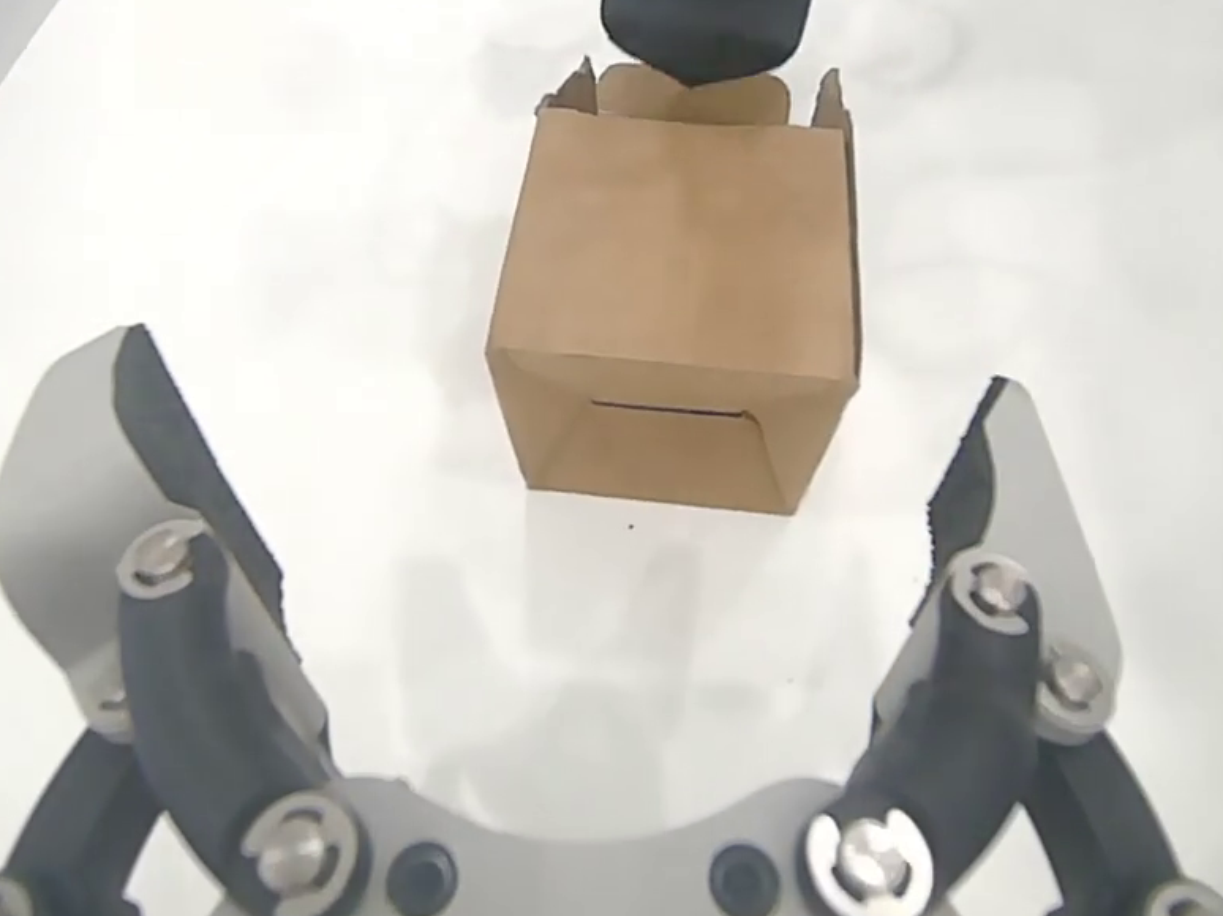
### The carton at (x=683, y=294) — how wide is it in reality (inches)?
3.2 in.

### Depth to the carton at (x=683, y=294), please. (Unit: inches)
6.7 in.

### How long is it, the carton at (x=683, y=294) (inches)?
4.8 in.

